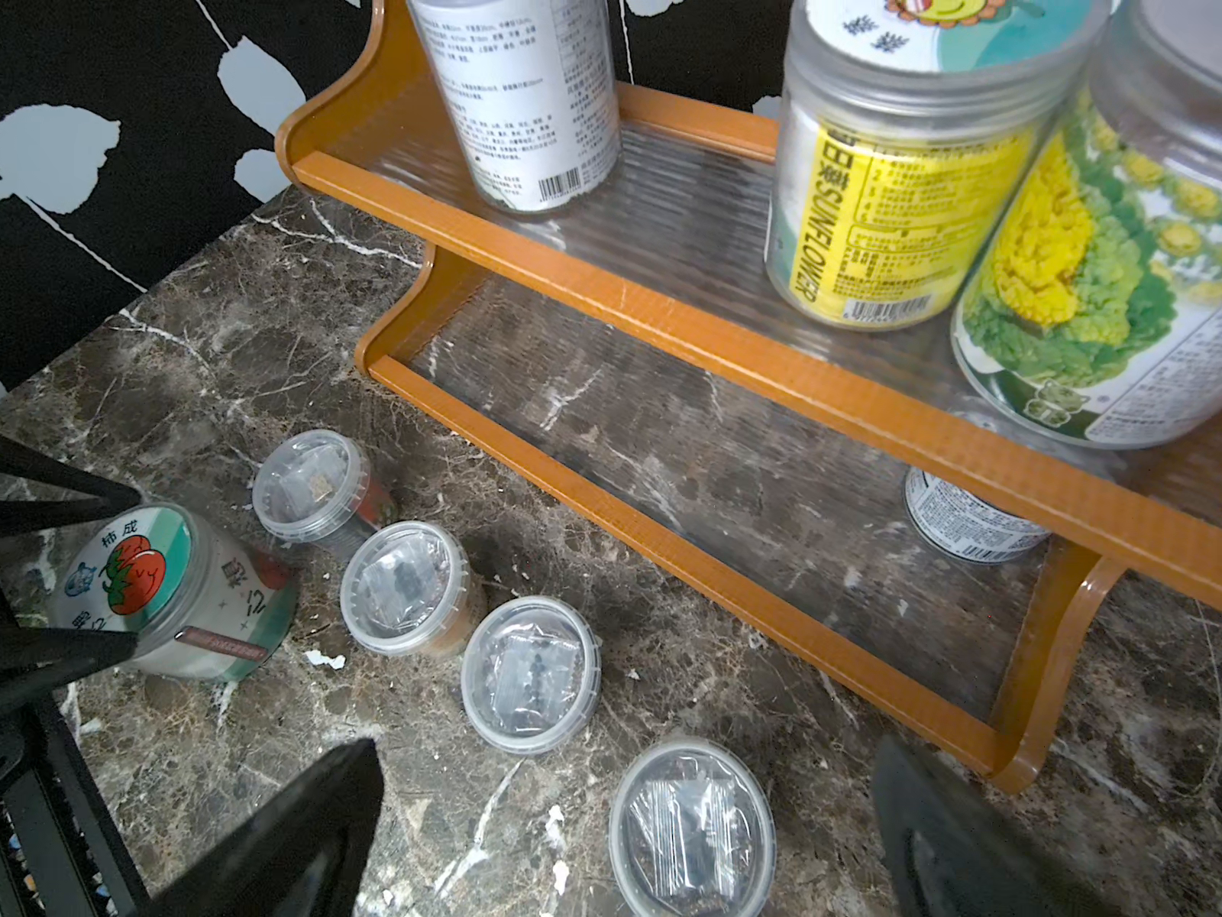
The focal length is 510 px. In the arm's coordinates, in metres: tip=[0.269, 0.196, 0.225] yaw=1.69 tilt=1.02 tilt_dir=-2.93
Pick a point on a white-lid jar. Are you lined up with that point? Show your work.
White-lid jar: pixel (919, 103)
Where the gripper would land if lowered straight down: (672, 789)
Error right in the picture: about 0.084 m
Error up in the picture: about 0.144 m
Picture right, in the arm's axes = (cos(yaw), sin(yaw)) = (cos(1.69), sin(1.69)) = (-0.119, 0.993)
Picture up, in the arm's axes = (-sin(yaw), cos(yaw)) = (-0.993, -0.119)
Move = error right * picture right + error up * picture up = 0.084 * (-0.119, 0.993) + 0.144 * (-0.993, -0.119) = (-0.153, 0.066) m
Goal = tip + move = (0.269, 0.196) + (-0.153, 0.066) = (0.116, 0.262) m
Distance to move = sqrt((-0.153)^2 + 0.066^2) = 0.167 m
Lined up (within 0.02 m)? 0.167 >= 0.02, so no
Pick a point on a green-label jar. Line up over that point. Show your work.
Green-label jar: pixel (1168, 269)
Where the gripper would land if lowered straight down: (672, 789)
Error right in the picture: about 0.132 m
Error up in the picture: about 0.096 m
Picture right, in the arm's axes = (cos(yaw), sin(yaw)) = (cos(1.69), sin(1.69)) = (-0.119, 0.993)
Picture up, in the arm's axes = (-sin(yaw), cos(yaw)) = (-0.993, -0.119)
Move = error right * picture right + error up * picture up = 0.132 * (-0.119, 0.993) + 0.096 * (-0.993, -0.119) = (-0.111, 0.120) m
Goal = tip + move = (0.269, 0.196) + (-0.111, 0.120) = (0.158, 0.316) m
Distance to move = sqrt((-0.111)^2 + 0.120^2) = 0.163 m
Lined up already (within 0.02 m)? 0.163 >= 0.02, so no
